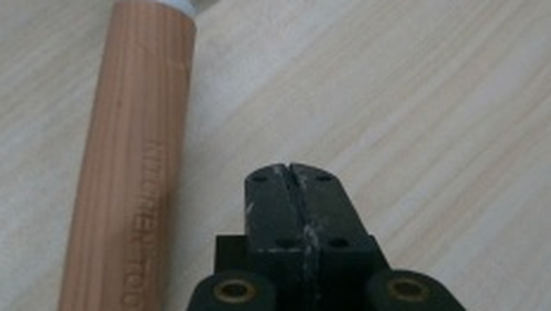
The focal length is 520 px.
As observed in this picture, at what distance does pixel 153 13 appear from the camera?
124 mm

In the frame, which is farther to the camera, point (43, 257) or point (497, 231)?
point (497, 231)

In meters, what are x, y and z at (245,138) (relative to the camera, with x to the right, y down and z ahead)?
(-0.008, -0.005, 0.143)

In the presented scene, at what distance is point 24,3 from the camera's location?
0.14m

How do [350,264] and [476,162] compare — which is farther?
[476,162]

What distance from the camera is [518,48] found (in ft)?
0.55

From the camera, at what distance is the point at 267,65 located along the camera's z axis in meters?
0.15

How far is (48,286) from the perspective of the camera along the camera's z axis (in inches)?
4.78

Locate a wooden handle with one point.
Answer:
[127,181]

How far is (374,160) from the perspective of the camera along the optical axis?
15.0 centimetres

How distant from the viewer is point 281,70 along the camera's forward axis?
15.0 cm

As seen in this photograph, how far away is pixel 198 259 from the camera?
0.13 meters

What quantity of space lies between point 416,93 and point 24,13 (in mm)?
114

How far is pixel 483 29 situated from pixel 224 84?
0.09 meters

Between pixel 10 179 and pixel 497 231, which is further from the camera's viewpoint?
pixel 497 231

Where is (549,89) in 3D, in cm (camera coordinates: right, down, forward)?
(8.7, -2.1, 16.9)

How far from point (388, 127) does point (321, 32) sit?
0.03m

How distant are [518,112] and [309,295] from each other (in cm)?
11.7
